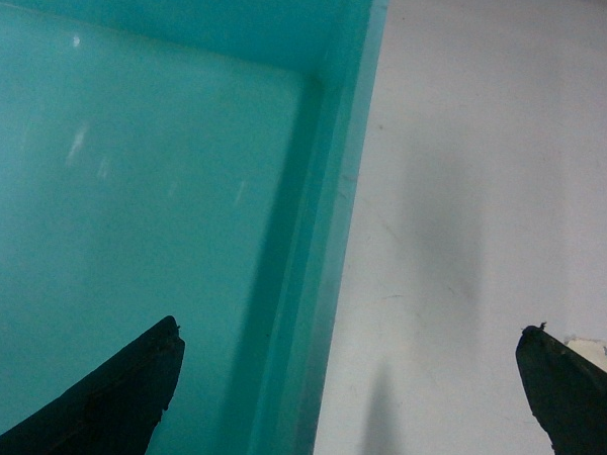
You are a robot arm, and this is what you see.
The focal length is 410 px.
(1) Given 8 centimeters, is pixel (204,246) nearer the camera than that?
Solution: No
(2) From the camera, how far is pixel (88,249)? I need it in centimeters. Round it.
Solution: 17
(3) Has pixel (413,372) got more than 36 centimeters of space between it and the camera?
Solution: No
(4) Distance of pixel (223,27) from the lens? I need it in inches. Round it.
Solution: 8
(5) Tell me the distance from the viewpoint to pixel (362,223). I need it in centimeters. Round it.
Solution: 19
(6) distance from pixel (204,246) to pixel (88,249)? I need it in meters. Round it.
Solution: 0.05
